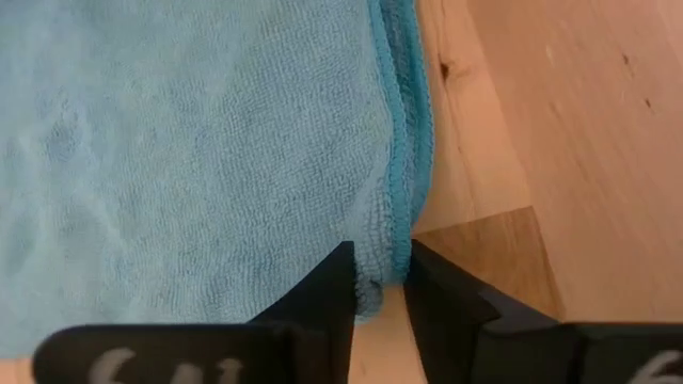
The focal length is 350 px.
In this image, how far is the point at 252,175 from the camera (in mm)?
134

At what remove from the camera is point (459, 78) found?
0.369 ft

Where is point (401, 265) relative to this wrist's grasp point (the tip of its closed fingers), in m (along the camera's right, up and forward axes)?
(0.006, -0.001, -0.010)

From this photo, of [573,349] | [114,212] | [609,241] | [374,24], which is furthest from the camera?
[114,212]

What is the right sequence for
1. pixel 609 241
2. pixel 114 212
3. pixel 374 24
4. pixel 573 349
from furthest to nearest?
pixel 114 212 → pixel 374 24 → pixel 609 241 → pixel 573 349

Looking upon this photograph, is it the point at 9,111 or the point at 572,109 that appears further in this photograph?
the point at 9,111

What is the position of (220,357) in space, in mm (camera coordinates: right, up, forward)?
(-13, -17, 36)

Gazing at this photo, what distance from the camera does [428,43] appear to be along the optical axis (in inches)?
4.59

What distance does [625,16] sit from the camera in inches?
3.85

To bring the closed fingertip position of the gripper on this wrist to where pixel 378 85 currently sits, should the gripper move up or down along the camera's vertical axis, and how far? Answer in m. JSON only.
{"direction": "up", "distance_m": 0.057}

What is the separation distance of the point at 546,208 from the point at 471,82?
0.046 metres

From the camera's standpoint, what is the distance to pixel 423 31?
0.385 ft

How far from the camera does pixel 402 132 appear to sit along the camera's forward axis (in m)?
0.112

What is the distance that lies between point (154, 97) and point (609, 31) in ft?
0.561

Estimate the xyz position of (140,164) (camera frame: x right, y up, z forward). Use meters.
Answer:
(-0.092, 0.014, 0.154)

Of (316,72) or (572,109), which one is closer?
(572,109)

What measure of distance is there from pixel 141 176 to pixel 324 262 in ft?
0.366

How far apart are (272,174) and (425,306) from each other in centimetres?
7.6

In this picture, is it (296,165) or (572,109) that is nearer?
(572,109)

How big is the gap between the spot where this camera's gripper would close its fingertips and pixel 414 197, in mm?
22

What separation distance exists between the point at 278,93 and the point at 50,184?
0.134 meters

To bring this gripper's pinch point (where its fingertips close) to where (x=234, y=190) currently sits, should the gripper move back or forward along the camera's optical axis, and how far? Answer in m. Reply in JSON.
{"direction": "forward", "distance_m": 0.027}

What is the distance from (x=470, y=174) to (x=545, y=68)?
0.039 meters

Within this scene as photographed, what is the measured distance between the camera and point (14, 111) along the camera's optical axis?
0.185 m

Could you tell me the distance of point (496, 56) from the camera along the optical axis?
4.29 inches

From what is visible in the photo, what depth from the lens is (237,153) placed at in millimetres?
137

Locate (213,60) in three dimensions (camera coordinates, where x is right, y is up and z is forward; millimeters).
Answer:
(-54, 57, 143)
